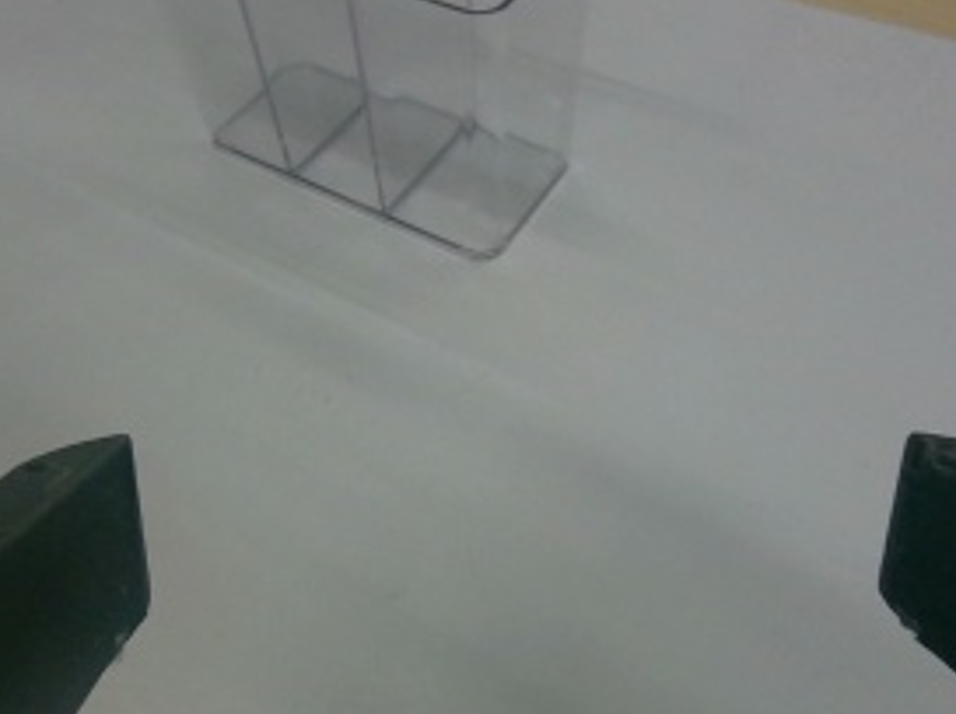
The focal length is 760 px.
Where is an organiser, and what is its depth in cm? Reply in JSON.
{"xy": [407, 110], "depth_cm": 21.2}
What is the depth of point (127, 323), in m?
0.245
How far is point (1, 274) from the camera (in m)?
0.259
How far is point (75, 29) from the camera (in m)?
0.335
